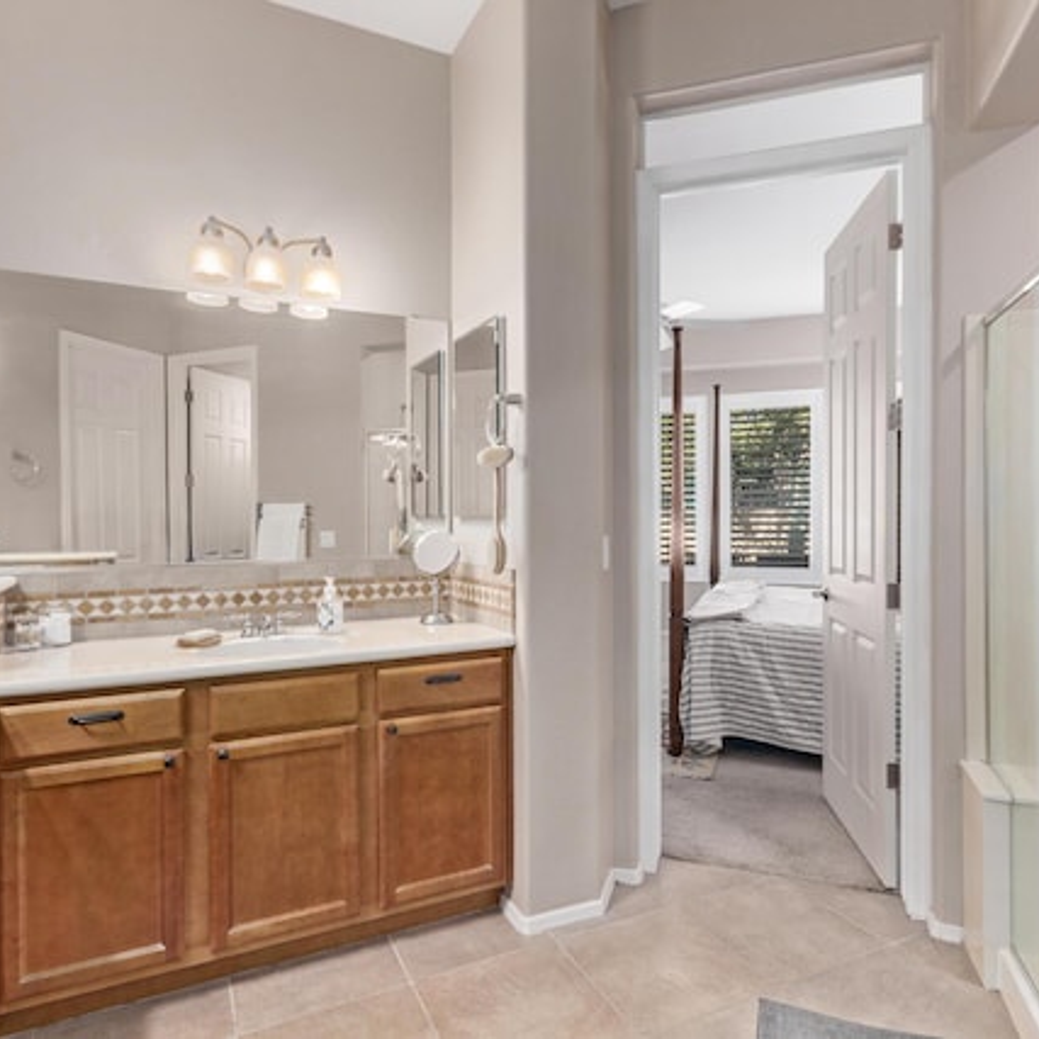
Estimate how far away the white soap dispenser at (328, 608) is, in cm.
252.3
